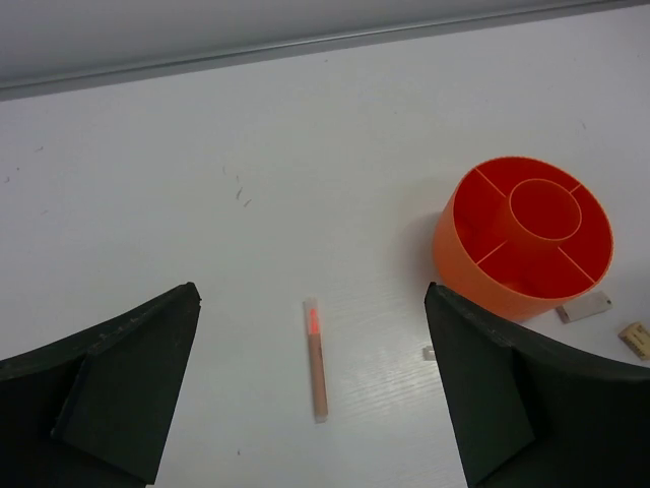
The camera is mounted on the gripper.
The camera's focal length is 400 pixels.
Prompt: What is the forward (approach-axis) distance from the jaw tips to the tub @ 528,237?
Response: about 0.134 metres

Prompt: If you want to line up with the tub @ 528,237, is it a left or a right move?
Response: right

